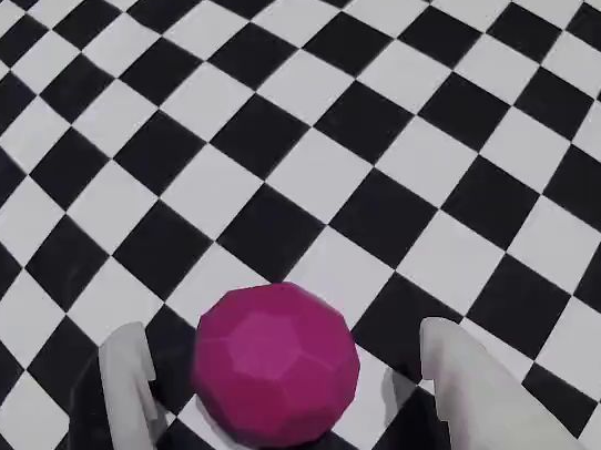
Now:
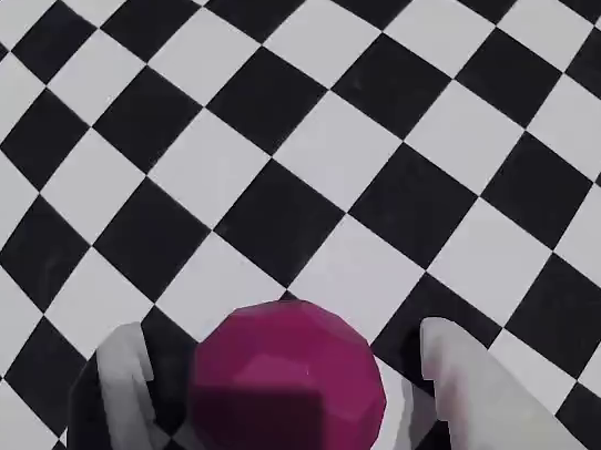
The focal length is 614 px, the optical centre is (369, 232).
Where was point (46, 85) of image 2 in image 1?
[71, 125]
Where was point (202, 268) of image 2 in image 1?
[206, 272]
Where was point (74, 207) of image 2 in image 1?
[96, 224]
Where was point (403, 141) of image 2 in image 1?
[373, 166]
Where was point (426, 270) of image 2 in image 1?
[395, 270]
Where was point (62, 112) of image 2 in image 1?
[85, 147]
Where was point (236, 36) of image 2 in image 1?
[234, 85]
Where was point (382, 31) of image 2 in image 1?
[355, 79]
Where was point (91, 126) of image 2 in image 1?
[111, 158]
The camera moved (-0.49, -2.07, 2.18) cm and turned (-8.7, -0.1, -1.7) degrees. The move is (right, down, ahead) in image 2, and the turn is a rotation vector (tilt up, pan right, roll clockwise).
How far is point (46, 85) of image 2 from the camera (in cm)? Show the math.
Match in image 1: (71, 125)
Lens distortion: too large to triangulate
Depth ≈ 12.8 cm
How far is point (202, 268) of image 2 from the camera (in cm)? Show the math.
Match in image 1: (206, 272)
Lens distortion: too large to triangulate
Depth ≈ 12.1 cm
